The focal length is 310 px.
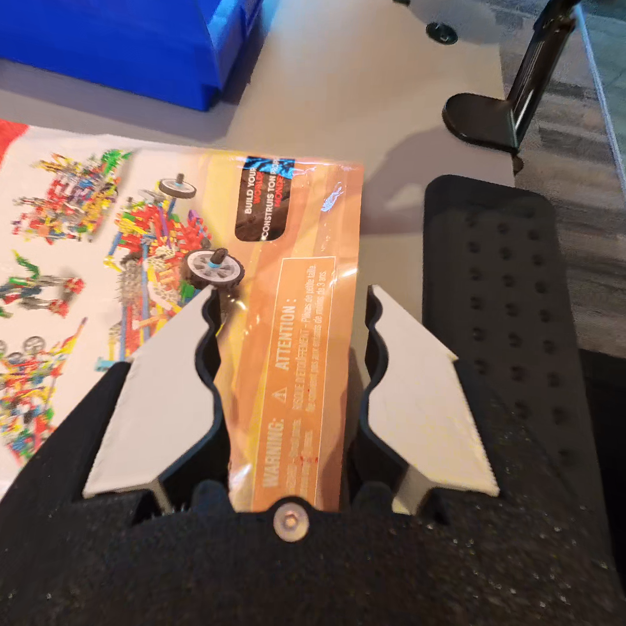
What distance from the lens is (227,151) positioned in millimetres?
236

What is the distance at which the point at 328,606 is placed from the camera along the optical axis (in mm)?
42

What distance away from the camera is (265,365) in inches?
6.95

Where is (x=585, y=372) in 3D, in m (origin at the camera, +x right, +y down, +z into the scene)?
(0.178, 0.039, 0.215)

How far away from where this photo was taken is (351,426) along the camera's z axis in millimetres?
185

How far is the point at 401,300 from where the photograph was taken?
22.3cm

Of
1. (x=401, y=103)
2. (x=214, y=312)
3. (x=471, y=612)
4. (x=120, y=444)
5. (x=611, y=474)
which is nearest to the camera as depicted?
(x=471, y=612)

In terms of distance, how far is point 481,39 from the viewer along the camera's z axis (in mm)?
356

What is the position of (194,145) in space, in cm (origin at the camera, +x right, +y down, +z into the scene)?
(-9.3, -12.9, 24.2)

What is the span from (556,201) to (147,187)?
203.7cm

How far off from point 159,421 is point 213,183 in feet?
0.643

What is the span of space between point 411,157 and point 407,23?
0.186 metres

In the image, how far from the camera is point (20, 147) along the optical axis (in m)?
0.213

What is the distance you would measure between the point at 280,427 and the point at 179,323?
0.294ft

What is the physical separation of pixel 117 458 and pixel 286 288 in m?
0.141

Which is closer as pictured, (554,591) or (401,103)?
(554,591)

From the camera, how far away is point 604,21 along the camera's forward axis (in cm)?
241.9

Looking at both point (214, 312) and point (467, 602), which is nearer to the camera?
point (467, 602)

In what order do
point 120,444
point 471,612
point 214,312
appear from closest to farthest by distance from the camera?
point 471,612 → point 120,444 → point 214,312

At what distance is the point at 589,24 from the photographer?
2378 mm

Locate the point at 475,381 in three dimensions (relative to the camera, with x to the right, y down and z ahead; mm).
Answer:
(43, 18, 85)

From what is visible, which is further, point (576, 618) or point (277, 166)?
point (277, 166)

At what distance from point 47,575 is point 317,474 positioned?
13.2 centimetres
